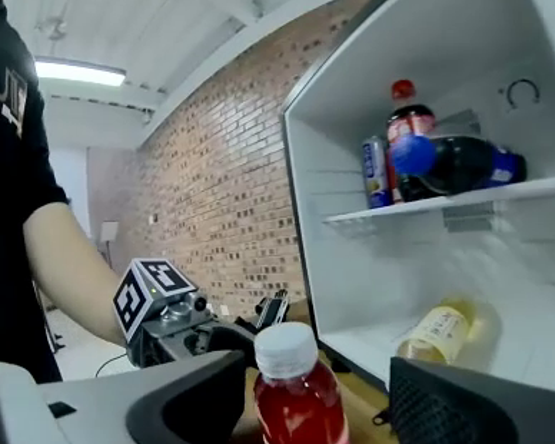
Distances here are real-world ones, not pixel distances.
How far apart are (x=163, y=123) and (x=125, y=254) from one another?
2.211 m

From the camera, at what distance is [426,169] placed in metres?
0.133

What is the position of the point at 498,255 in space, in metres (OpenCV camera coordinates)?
(0.328, 0.040, 0.217)

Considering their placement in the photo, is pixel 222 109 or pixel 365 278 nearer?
pixel 365 278

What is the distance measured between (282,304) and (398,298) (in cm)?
31.5

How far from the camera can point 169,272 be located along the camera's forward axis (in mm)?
270

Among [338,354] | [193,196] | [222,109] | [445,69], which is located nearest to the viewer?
[445,69]

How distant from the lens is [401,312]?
364mm

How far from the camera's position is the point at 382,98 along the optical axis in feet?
1.010

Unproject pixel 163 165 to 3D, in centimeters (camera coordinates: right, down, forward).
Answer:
(-119.5, -60.0, 223.5)

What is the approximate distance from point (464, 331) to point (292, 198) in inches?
13.28

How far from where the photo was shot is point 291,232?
131.9 cm

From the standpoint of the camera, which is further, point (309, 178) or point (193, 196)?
point (193, 196)

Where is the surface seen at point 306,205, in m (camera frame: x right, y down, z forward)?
(0.050, -0.029, 0.373)

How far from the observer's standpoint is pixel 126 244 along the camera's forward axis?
319.8 cm

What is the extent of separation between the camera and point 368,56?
0.745 feet

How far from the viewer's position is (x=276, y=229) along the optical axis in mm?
1384

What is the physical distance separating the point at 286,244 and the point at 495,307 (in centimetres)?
116.8

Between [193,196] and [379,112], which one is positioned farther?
[193,196]

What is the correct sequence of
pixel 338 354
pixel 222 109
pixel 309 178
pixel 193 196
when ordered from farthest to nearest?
pixel 193 196
pixel 222 109
pixel 309 178
pixel 338 354

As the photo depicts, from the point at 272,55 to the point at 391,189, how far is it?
5.044 feet

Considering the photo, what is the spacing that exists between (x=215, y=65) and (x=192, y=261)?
1.725 meters

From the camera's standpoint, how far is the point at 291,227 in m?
1.317
